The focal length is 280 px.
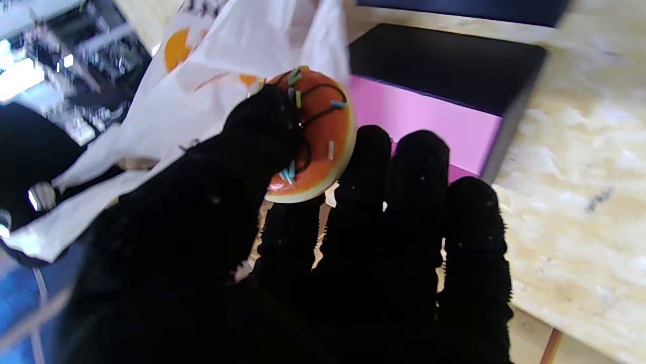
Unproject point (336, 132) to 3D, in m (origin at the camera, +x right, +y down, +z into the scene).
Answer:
(0.006, -0.020, 0.104)

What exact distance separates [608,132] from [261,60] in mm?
235

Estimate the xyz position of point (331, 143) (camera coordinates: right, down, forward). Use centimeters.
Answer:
(0.4, -1.6, 10.4)

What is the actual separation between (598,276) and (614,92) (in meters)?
0.19

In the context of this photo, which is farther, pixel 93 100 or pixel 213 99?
pixel 93 100

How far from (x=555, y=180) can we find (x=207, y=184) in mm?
268

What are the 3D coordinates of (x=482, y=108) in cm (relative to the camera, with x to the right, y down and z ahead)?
(8.5, -4.1, 14.3)

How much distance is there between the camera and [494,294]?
0.342 feet

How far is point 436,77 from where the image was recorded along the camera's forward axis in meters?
0.17

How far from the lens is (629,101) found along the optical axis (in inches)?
6.24

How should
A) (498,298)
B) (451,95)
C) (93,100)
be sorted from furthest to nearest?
1. (93,100)
2. (451,95)
3. (498,298)

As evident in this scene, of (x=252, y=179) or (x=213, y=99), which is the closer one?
(x=252, y=179)

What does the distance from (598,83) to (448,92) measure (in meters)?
0.10

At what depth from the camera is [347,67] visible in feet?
0.58

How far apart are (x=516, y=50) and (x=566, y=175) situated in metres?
0.11

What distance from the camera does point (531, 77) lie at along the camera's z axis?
15.5 cm

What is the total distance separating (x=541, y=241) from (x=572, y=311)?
0.369ft

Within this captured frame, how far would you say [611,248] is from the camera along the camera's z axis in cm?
22.6

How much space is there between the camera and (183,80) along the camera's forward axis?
0.20 meters

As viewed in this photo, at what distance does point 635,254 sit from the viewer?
0.22m

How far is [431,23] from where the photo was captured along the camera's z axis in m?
0.20

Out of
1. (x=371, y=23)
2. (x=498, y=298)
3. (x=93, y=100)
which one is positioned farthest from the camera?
(x=93, y=100)

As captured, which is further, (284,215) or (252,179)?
(284,215)
